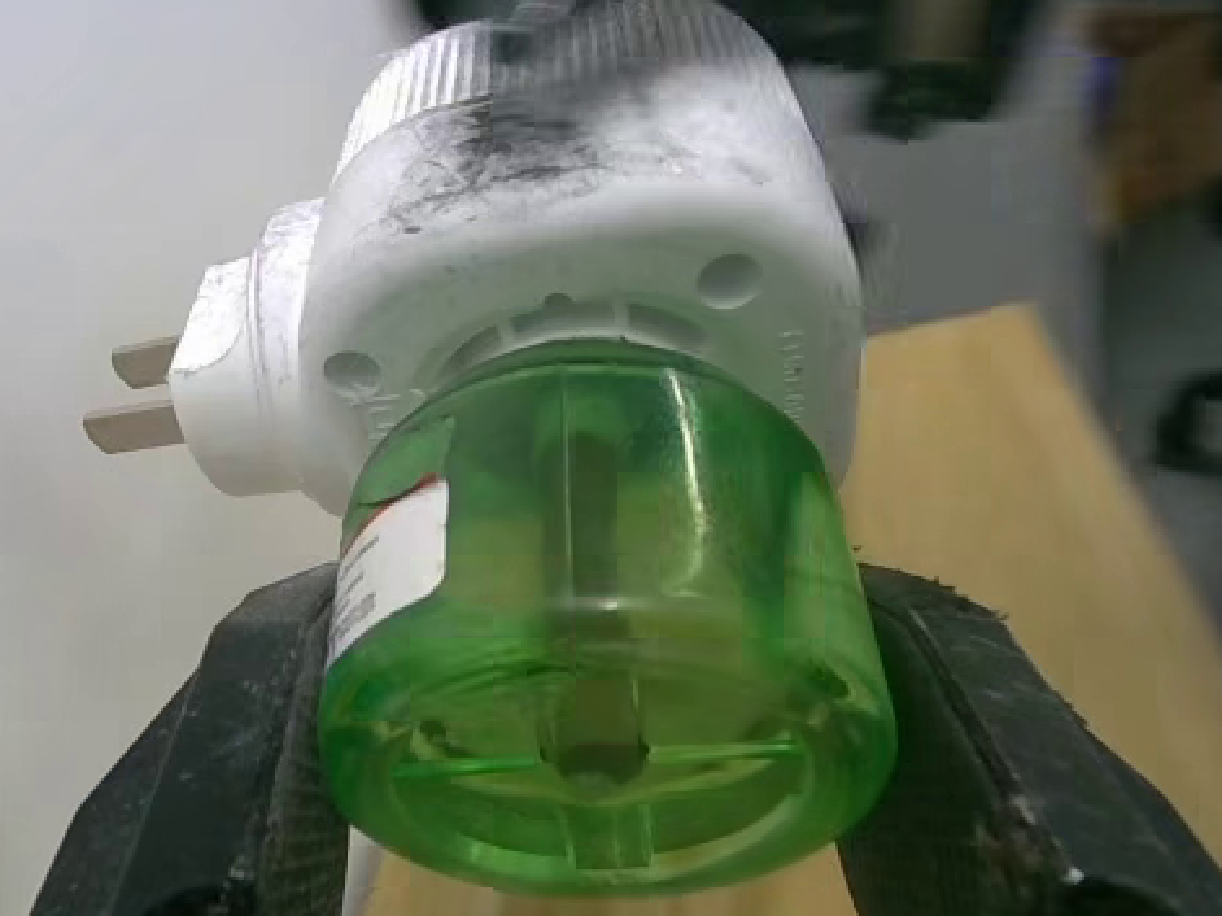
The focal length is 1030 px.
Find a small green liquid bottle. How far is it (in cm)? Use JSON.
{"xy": [605, 683], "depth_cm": 6.3}
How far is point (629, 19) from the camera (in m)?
0.096
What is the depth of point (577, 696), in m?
0.064
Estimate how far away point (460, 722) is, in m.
0.066
